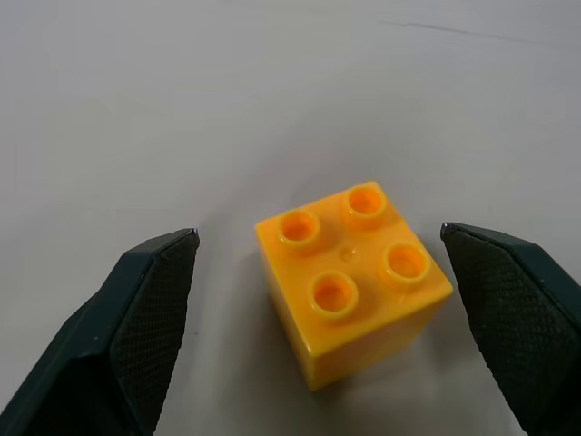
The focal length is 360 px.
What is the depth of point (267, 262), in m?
0.091
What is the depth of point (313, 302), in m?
0.074
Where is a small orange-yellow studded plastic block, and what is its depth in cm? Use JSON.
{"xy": [358, 286], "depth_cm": 8.0}
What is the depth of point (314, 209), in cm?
9.2
